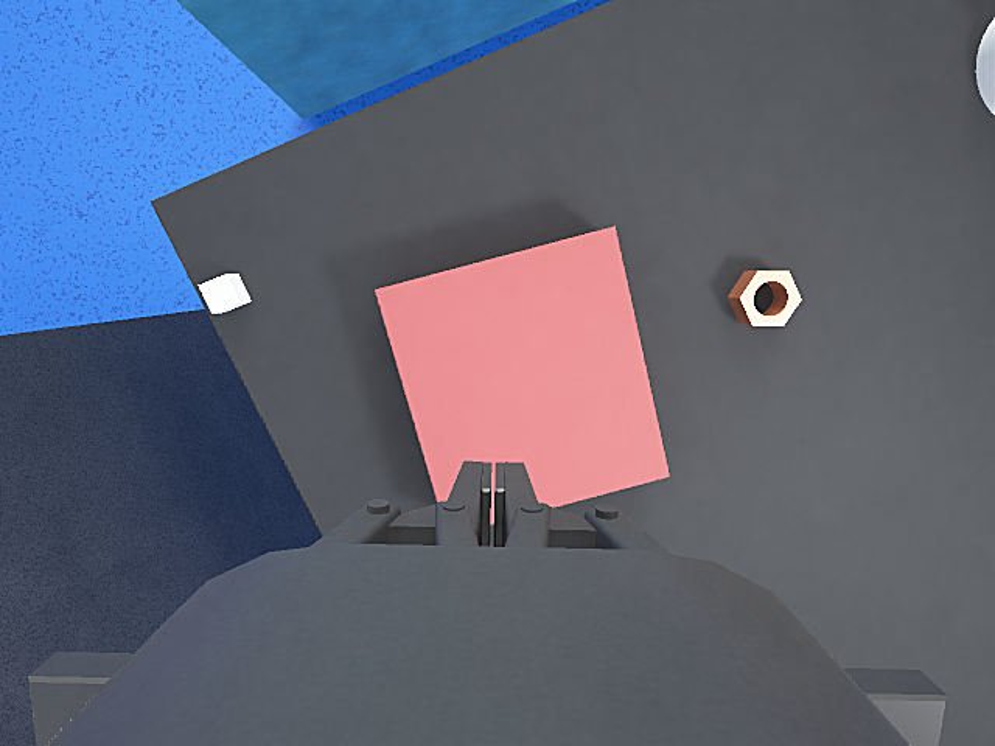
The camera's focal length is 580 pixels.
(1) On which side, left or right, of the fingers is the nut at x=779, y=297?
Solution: right
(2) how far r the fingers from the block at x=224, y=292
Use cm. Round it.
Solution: 31
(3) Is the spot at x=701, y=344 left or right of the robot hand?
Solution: right
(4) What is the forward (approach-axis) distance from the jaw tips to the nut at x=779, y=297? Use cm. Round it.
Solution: 27
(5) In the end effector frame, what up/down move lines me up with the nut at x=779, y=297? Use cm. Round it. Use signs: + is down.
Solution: -4
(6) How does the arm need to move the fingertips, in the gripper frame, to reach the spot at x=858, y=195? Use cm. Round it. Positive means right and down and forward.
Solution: 26, -12, 29
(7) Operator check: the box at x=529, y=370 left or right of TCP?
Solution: right
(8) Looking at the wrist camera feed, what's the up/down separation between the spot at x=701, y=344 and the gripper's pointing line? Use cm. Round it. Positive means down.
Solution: -1
